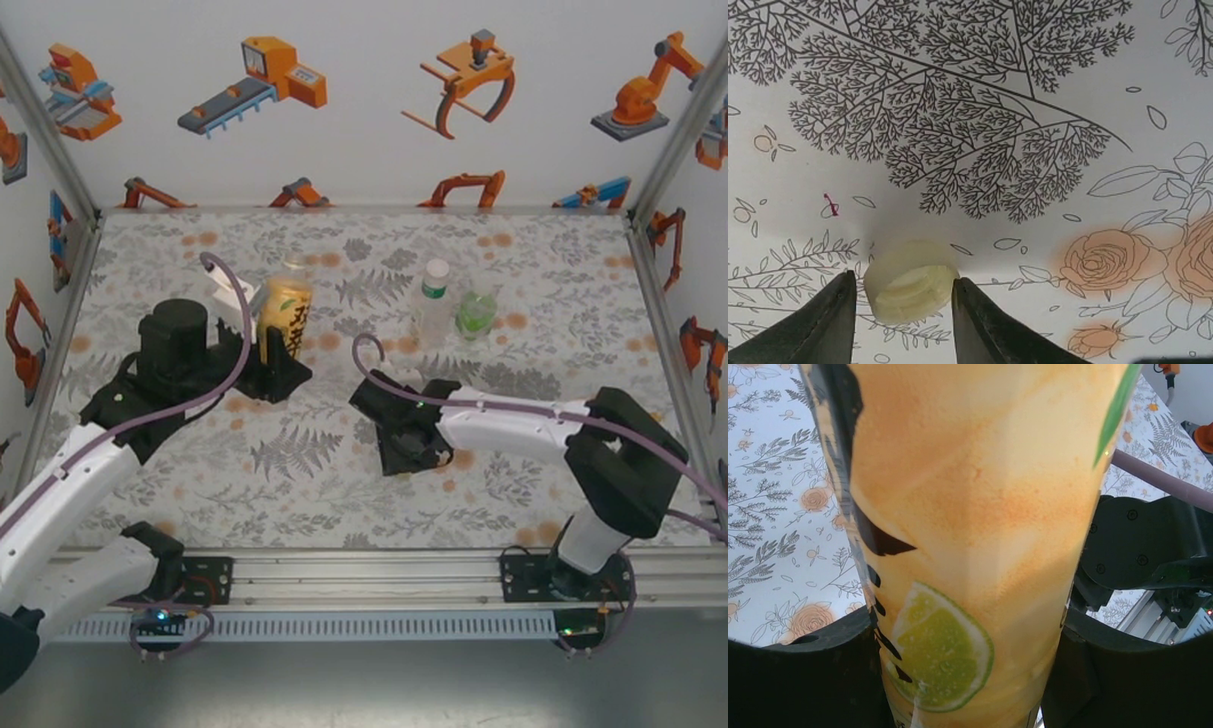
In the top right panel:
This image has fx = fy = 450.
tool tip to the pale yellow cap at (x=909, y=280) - 0.4 centimetres
